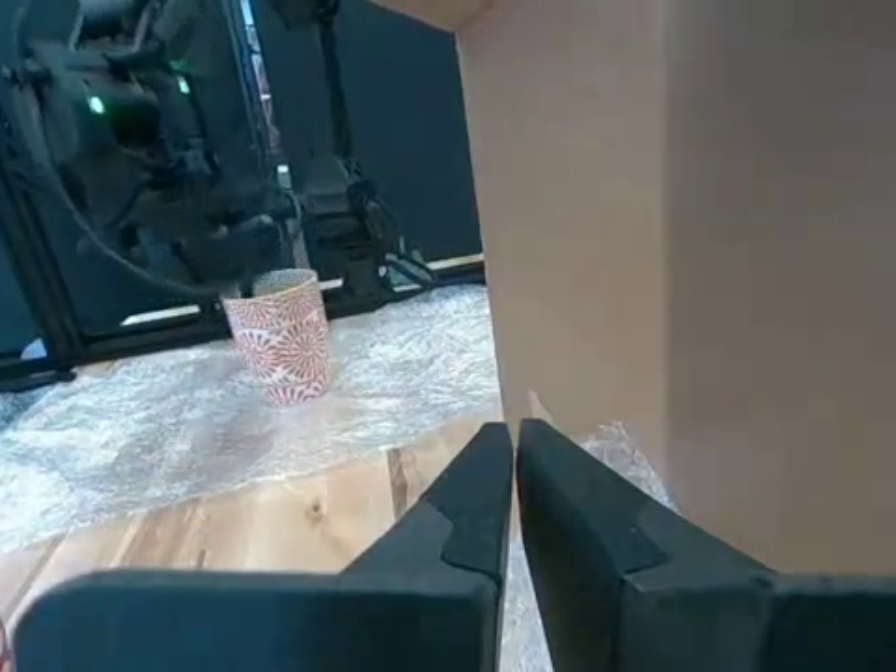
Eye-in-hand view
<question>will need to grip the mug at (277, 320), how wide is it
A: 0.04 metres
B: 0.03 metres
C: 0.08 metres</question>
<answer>C</answer>
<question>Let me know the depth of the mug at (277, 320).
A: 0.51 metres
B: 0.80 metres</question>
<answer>A</answer>
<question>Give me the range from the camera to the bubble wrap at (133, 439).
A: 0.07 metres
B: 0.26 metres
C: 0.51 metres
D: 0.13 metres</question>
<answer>C</answer>
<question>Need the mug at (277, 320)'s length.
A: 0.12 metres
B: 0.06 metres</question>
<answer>A</answer>
